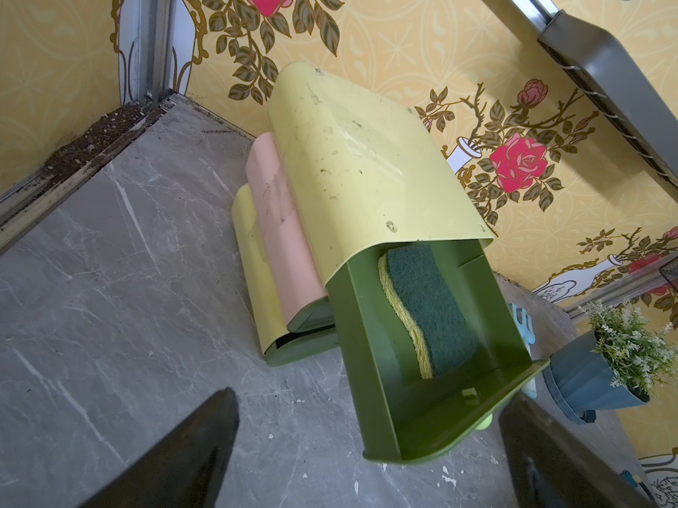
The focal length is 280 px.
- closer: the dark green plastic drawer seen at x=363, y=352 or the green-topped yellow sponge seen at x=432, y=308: the dark green plastic drawer
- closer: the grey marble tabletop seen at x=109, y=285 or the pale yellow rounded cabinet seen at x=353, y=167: the pale yellow rounded cabinet
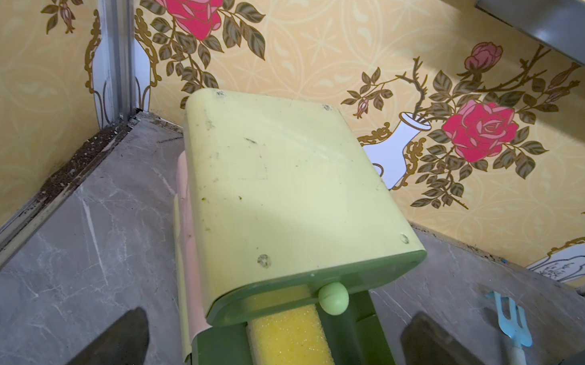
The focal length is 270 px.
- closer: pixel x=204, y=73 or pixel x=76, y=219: pixel x=76, y=219
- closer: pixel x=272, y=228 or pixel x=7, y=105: pixel x=272, y=228
